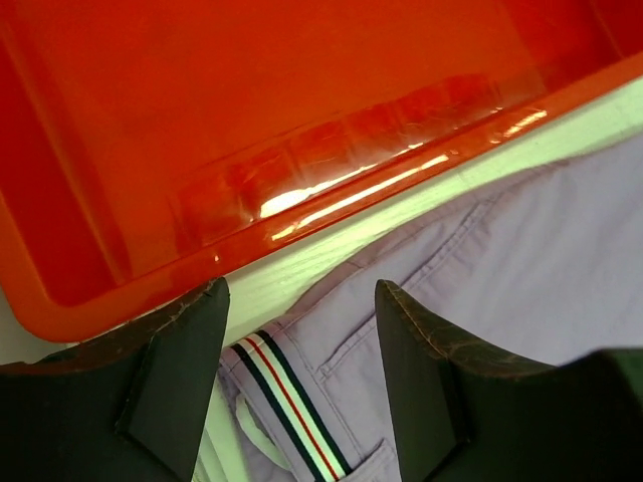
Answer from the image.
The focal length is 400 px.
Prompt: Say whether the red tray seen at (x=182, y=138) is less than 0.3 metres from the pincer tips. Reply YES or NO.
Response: YES.

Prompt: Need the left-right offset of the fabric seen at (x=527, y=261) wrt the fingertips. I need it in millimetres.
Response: 149 to the right

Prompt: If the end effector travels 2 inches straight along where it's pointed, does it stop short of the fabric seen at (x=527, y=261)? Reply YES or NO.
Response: YES.

